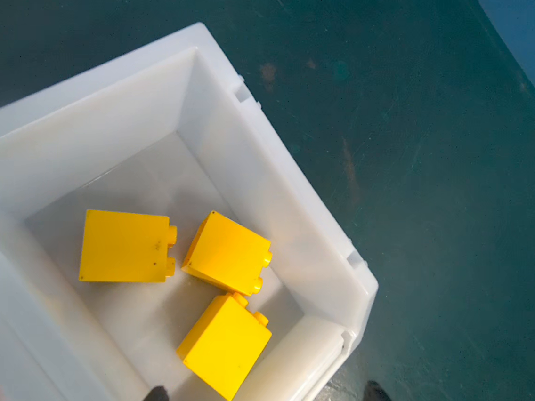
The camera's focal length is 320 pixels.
Input: Which side of the yellow brick located at (127,240) do I put my fingers on to slide it closer to the gripper, right or left, in the camera view?
a. left b. right
Output: a. left
Input: If the yellow brick located at (127,240) were reflected across the gripper in the camera view, which side of the gripper would it end up on, right or left?
a. left b. right
Output: b. right
